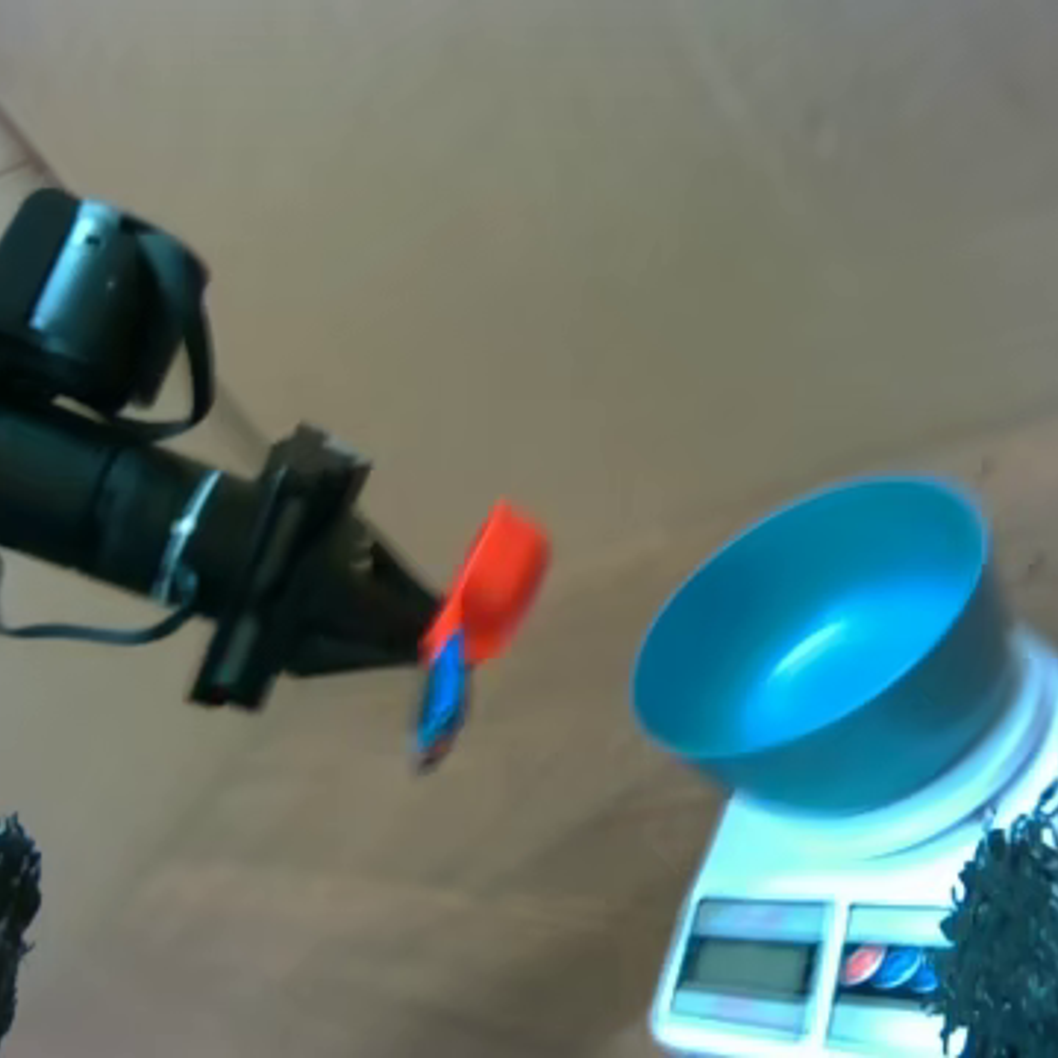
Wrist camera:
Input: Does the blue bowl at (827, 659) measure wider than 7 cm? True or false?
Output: true
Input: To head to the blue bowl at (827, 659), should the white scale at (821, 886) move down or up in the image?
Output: up
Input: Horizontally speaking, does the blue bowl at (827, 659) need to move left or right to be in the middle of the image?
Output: left
